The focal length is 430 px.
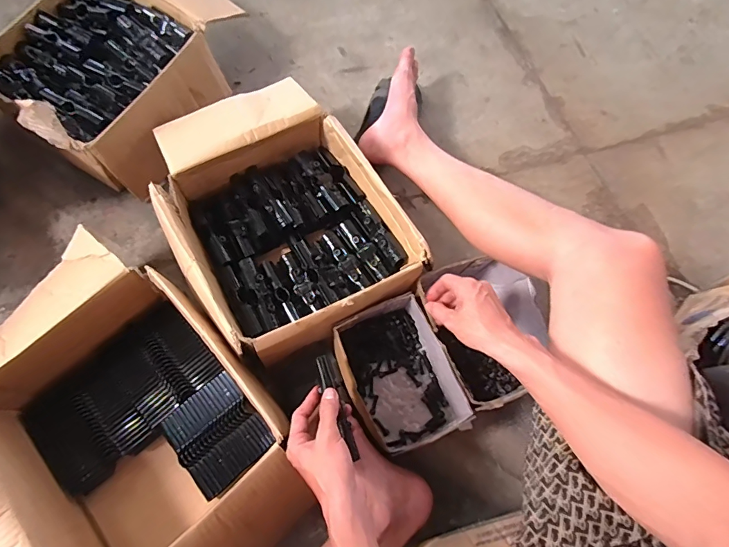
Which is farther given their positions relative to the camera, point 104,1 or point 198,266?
point 104,1

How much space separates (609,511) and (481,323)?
0.212 meters

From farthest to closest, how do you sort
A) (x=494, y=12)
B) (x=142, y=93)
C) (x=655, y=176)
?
(x=494, y=12) → (x=655, y=176) → (x=142, y=93)

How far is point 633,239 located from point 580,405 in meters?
0.219

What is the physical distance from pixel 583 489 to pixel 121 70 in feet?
3.000

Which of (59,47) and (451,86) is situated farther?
(451,86)

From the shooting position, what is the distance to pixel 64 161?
0.766m

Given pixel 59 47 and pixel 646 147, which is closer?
pixel 59 47

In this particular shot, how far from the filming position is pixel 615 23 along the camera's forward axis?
1.006 metres

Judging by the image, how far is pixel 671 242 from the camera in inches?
33.05

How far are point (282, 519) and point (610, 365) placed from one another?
0.437m

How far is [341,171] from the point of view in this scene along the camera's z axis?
736 millimetres

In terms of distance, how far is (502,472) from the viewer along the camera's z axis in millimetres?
668

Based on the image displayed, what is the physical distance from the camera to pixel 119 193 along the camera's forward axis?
762 mm

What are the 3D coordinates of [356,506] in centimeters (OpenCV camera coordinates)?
(-1.0, 23.8, 43.9)

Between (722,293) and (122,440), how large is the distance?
95.1 centimetres

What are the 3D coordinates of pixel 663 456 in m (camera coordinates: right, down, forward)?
(0.254, 0.158, 0.399)

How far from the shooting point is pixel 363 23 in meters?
0.956

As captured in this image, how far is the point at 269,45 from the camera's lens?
921mm

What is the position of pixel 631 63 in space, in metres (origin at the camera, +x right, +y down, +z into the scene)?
(0.557, -0.444, 0.970)

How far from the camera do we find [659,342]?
19.55 inches

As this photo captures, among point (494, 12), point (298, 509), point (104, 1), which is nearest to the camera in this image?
point (298, 509)

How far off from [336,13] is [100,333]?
839 millimetres
